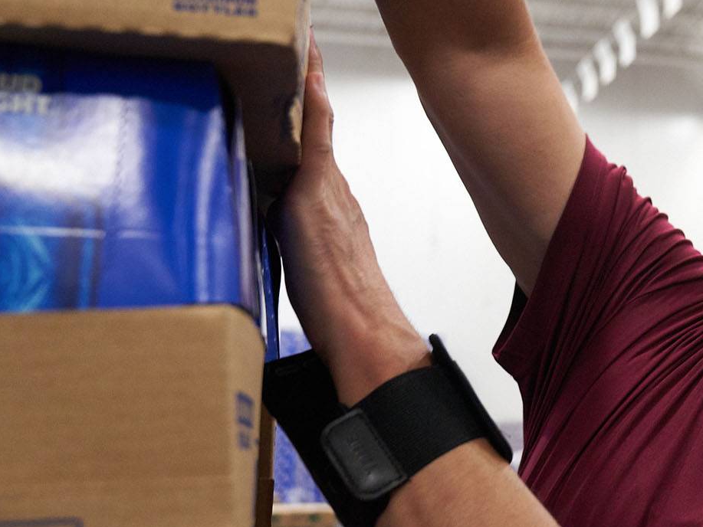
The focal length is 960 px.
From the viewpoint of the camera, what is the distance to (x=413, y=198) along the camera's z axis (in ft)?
30.6

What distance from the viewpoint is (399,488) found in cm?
85

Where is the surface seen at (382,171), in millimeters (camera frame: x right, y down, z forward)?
(308, -908, 9446)

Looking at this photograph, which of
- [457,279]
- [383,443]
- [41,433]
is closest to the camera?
[41,433]

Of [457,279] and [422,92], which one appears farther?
[457,279]

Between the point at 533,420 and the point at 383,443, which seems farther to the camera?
the point at 533,420

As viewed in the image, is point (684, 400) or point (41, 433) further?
point (684, 400)

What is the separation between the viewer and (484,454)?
2.84 feet

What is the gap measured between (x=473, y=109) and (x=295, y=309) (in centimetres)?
47

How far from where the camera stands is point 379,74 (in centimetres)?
974

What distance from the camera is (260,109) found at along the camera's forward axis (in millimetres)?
789

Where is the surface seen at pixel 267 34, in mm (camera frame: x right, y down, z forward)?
(-57, -157, 665)

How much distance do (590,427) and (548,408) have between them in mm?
126

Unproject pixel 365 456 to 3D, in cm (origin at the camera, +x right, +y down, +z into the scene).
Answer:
(1, 17, 86)

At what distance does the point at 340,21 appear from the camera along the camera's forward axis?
9.69 meters

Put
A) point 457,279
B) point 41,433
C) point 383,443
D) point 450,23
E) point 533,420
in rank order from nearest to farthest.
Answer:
point 41,433
point 383,443
point 450,23
point 533,420
point 457,279

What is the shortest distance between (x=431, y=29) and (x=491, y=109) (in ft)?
0.43

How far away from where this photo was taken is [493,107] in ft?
4.21

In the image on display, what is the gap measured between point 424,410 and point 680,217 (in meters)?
9.55

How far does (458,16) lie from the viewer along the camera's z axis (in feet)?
4.07

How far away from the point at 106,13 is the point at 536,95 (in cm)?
77

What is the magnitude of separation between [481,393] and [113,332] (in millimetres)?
8449

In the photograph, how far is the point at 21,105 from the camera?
2.18 feet
